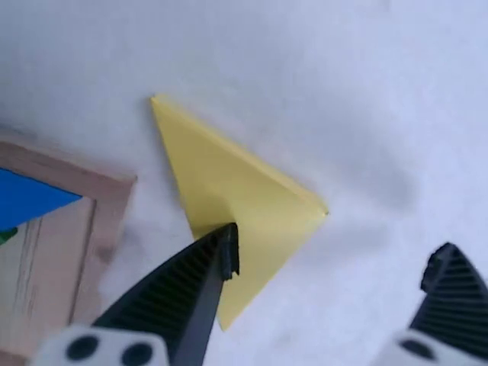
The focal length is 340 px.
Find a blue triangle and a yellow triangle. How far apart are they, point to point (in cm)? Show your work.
Blue triangle: at (27, 198), depth ≈ 11.0 cm
Yellow triangle: at (226, 186), depth ≈ 11.0 cm
Offset in the image plane ≈ 6.3 cm
Depth offset = 11.0 - 11.0 = 0.0 cm
Straight-line distance = sqrt(offset in the image plane^2 + depth offset^2) = sqrt(6.3^2 + 0.0^2) = 6.3 cm
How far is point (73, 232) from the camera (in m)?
0.123
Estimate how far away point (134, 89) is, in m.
0.103
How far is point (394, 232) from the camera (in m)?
0.121
